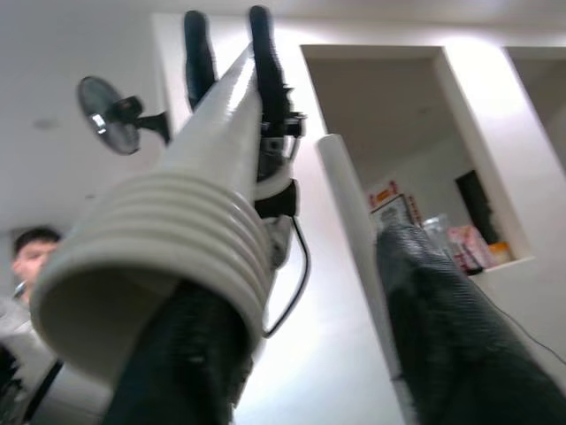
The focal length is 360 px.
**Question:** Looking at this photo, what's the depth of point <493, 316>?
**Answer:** 6.7 centimetres

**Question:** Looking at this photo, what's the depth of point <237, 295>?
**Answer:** 6.2 centimetres

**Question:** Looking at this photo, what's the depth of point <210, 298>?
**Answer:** 6.1 centimetres

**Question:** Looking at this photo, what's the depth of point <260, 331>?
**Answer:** 6.8 centimetres

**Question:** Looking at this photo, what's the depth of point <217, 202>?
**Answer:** 7.0 centimetres

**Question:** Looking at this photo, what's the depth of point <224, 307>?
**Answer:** 6.2 centimetres

